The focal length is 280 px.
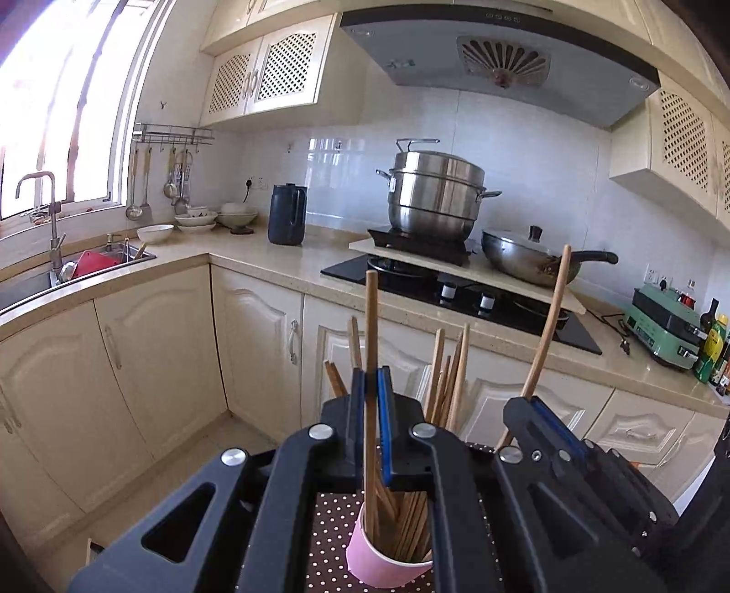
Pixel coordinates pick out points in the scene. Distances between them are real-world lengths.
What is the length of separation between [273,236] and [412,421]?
40.68 inches

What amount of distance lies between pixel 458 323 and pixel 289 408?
2.131 feet

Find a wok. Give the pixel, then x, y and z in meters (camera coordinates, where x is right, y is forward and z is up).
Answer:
(529, 260), at (0.397, 0.601, 0.109)

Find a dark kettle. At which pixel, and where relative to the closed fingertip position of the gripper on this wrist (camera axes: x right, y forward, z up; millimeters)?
(286, 215), offset (-296, 832, 365)

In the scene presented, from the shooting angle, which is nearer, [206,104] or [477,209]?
[477,209]

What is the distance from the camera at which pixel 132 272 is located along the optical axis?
0.56 metres

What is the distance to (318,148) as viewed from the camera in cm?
116.8

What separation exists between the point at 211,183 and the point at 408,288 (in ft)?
4.05

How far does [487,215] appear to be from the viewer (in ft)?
3.18

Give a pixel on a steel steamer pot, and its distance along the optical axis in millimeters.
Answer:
(434, 196), 686 millimeters

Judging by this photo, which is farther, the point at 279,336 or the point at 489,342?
the point at 279,336

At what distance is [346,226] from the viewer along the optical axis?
1.23m

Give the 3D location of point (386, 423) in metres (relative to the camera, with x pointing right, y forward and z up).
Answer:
(0.006, 0.086, -0.038)

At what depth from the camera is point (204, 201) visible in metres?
1.24

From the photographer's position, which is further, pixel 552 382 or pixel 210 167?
pixel 210 167

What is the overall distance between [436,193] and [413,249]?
0.541ft

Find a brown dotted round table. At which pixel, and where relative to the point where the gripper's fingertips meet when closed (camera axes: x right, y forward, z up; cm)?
[329, 516], offset (-4.2, 11.4, -19.9)

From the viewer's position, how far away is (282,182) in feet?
4.27

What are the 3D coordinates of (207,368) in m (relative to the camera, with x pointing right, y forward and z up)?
(-0.616, 0.934, -0.244)

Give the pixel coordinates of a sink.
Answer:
[69, 269]

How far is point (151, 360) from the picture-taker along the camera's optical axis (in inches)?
26.81

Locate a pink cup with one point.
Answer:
(388, 564)

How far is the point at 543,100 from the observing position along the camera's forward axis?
2.204ft
